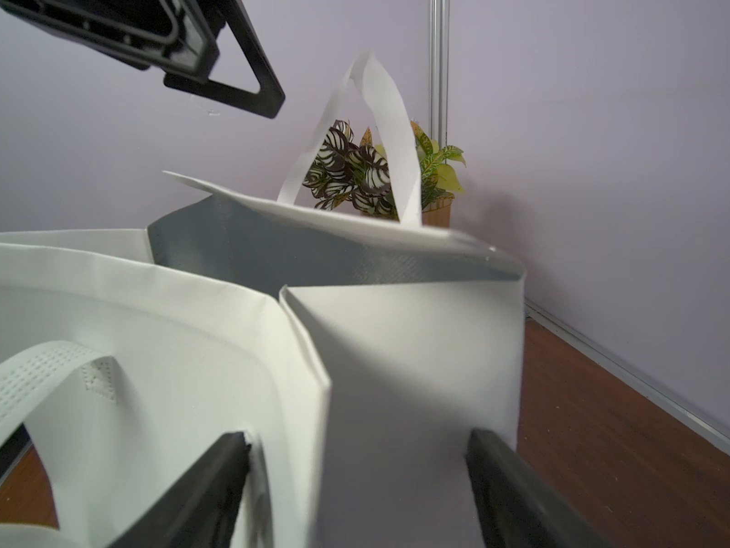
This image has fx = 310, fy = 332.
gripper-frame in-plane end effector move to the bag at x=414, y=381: 0.02m right, 0.03m up
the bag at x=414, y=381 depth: 0.08m
